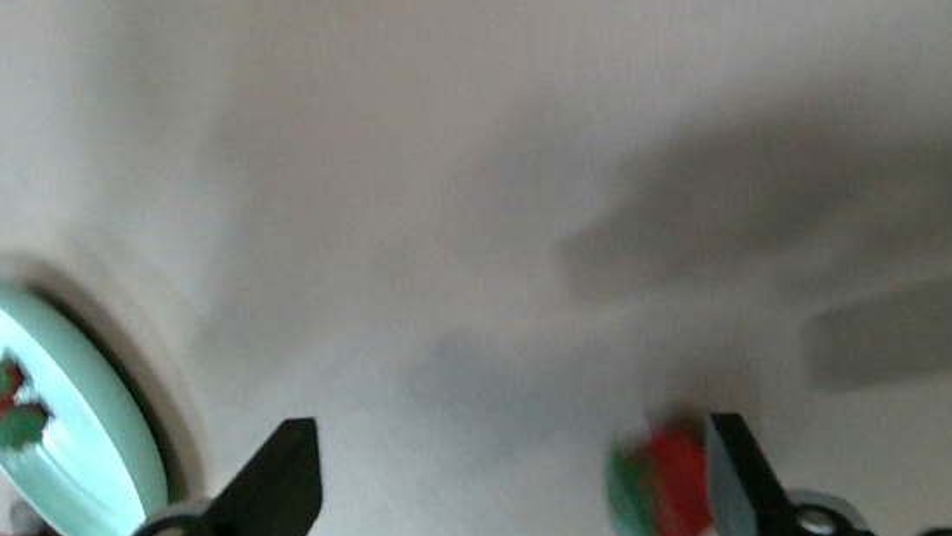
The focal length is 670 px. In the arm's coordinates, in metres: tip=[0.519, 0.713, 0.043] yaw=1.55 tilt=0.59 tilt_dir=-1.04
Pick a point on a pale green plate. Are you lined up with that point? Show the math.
Pale green plate: at (94, 476)
Going straight down, the gripper lands at: (581, 347)
Gap right in the image ≈ -0.325 m
Gap up in the image ≈ -0.205 m
Image right, in the arm's axes = (cos(yaw), sin(yaw)) = (cos(1.55), sin(1.55)) = (0.021, 1.000)
Image up, in the arm's axes = (-sin(yaw), cos(yaw)) = (-1.000, 0.021)
Move = gap right × image right + gap up × image up = -0.325 × (0.021, 1.000) + (-0.205) × (-1.000, 0.021) = (0.198, -0.329) m
Target = tip + move = (0.519, 0.713) + (0.198, -0.329) = (0.717, 0.384) m
Distance to move = √(0.198² + (-0.329)²) = 0.384 m
Lined up (within 0.02 m)? 0.384 ≥ 0.02, so no
